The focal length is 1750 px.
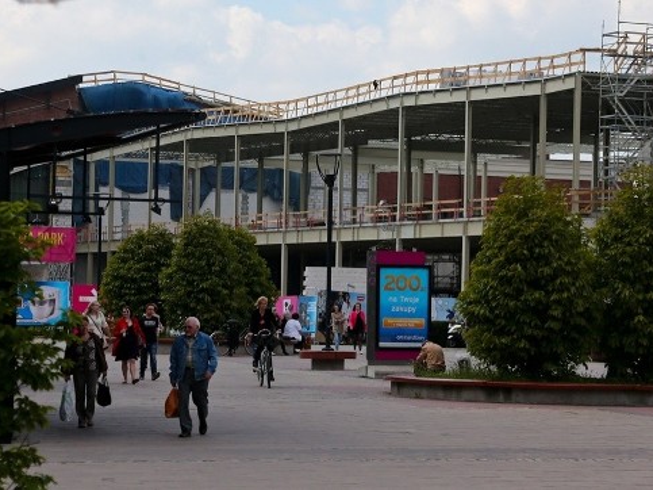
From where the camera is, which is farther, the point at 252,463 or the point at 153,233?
the point at 153,233

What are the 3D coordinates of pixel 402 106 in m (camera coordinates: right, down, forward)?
(2.76, -5.05, 64.00)

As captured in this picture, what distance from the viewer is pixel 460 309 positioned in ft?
97.2

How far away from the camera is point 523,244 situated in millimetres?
29289

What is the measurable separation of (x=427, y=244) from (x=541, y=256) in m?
45.0

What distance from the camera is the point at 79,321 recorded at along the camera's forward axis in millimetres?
12335

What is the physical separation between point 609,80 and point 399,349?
2177 centimetres

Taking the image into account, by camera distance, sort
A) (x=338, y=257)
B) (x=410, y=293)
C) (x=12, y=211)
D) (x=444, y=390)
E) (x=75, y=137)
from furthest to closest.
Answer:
(x=338, y=257) > (x=410, y=293) > (x=444, y=390) > (x=75, y=137) > (x=12, y=211)

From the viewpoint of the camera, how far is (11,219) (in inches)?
482

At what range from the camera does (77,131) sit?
20.8m

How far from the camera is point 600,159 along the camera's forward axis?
201 feet

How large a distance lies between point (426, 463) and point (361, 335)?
4434cm

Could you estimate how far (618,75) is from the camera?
56821mm

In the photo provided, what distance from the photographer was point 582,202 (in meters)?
56.0

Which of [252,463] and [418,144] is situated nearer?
[252,463]

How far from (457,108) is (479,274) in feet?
117

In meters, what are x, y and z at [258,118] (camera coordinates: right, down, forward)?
(-2.97, -5.56, 77.08)

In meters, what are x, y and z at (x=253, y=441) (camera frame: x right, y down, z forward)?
(-0.83, 2.24, 19.93)

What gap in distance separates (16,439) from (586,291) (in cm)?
1406

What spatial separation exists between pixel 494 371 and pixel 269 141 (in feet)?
162

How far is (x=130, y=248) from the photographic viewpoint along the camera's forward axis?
6337cm

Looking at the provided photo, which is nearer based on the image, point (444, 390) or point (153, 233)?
point (444, 390)

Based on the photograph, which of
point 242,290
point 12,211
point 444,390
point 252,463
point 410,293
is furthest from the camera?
point 242,290
